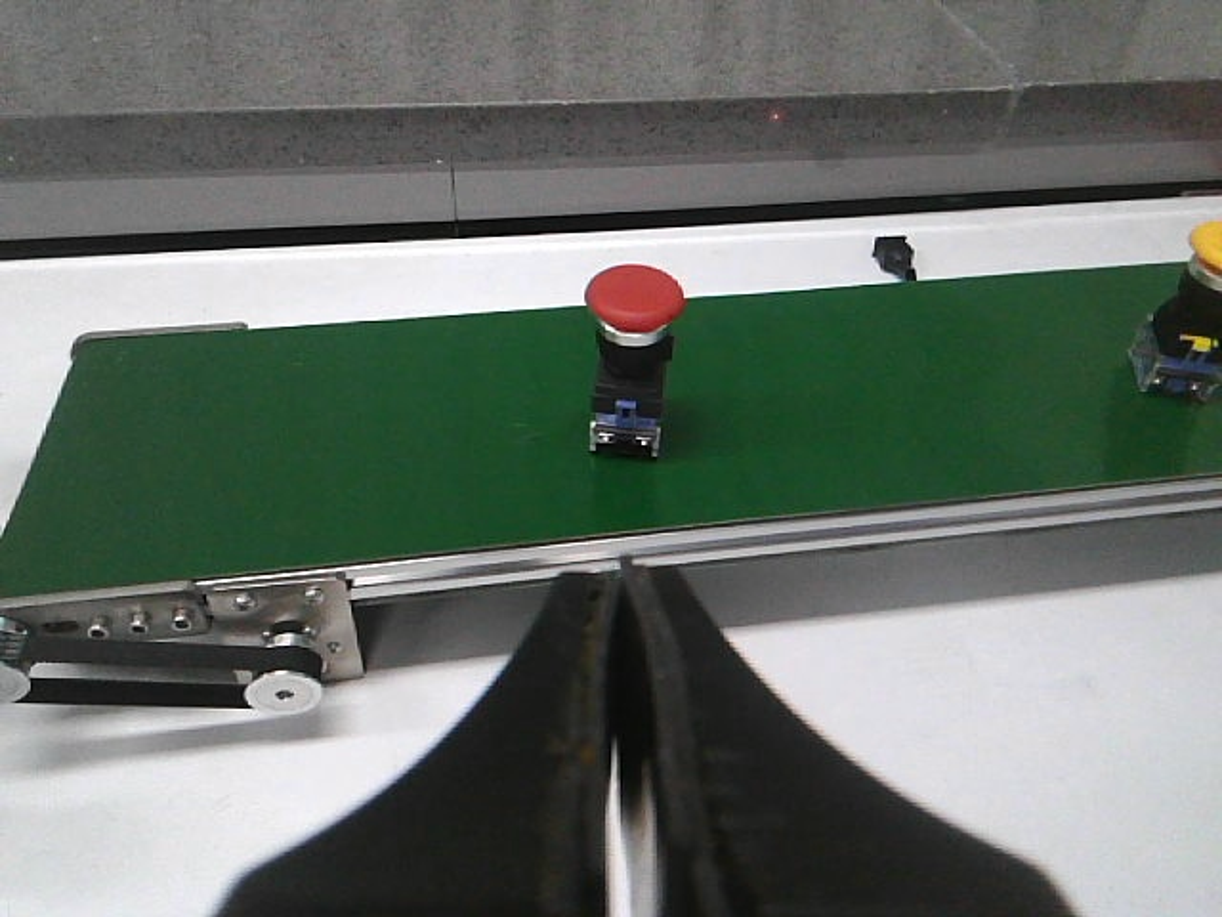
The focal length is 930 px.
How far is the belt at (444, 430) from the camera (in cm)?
40.9
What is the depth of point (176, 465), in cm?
38.5
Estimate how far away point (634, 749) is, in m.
0.103
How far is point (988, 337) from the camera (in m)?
0.460
